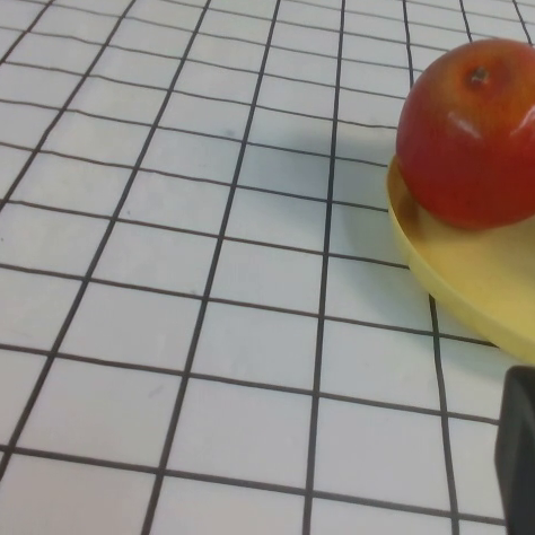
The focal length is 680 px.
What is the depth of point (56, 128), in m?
0.353
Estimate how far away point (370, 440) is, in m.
0.242
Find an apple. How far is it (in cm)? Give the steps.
Location: (489, 139)
Edge pixels: (469, 43), (506, 224)
Apparent size = sqrt((506 - 469)^2 + (224 - 43)^2) = 185 px
True size: about 8.1 cm
Depth = focal length * true size / apparent size = 680 * 8.1 / 185 = 29.8 cm
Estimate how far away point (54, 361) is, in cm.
24.8
